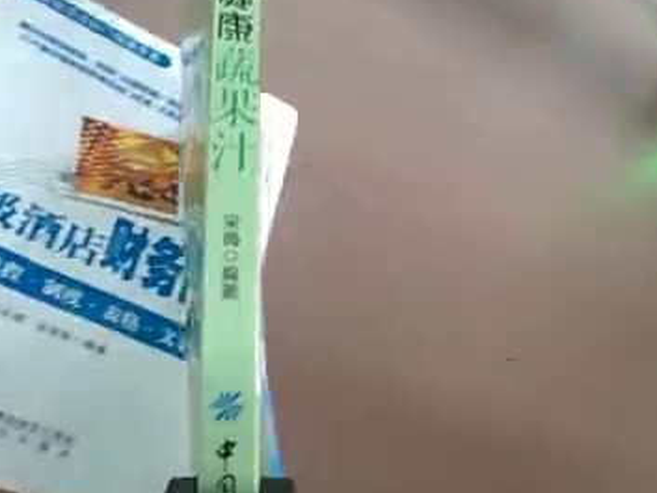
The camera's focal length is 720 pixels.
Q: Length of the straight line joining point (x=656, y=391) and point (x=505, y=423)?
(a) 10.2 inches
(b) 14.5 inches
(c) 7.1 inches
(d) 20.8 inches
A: c
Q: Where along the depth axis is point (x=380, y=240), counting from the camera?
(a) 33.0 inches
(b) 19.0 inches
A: b
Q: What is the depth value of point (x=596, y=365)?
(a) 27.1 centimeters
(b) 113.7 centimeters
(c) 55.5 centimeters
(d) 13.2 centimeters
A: c
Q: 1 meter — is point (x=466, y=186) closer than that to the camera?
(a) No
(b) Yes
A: b
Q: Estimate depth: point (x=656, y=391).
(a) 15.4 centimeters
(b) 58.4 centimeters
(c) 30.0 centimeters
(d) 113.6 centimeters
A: b
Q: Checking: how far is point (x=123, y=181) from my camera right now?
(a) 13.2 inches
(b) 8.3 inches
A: a
